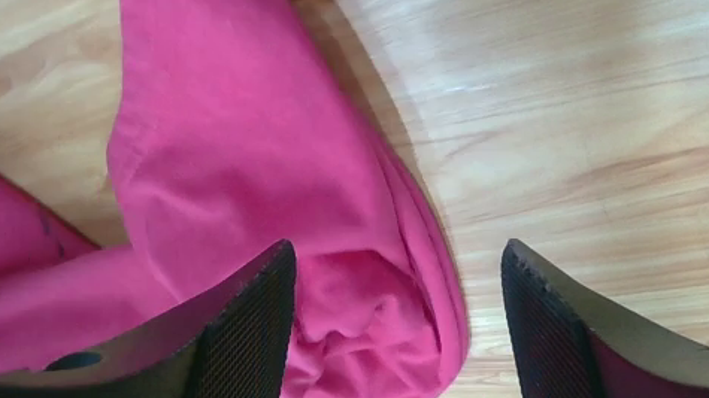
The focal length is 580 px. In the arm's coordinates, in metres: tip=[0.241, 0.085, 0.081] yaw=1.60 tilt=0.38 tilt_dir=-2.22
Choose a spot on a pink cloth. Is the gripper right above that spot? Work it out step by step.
Pink cloth: pixel (239, 148)
Where the gripper would land: (458, 127)
Error right in the image ≈ -0.082 m
Error up in the image ≈ -0.017 m
Image right, in the arm's axes = (cos(yaw), sin(yaw)) = (cos(1.60), sin(1.60)) = (-0.029, 1.000)
Image up, in the arm's axes = (-sin(yaw), cos(yaw)) = (-1.000, -0.029)
Move = error right × image right + error up × image up = -0.082 × (-0.029, 1.000) + (-0.017) × (-1.000, -0.029) = (0.019, -0.082) m
Goal = tip + move = (0.241, 0.085) + (0.019, -0.082) = (0.260, 0.003) m
Distance to move = √(0.019² + (-0.082)²) = 0.084 m
Lined up (within 0.02 m)? 0.084 ≥ 0.02, so no
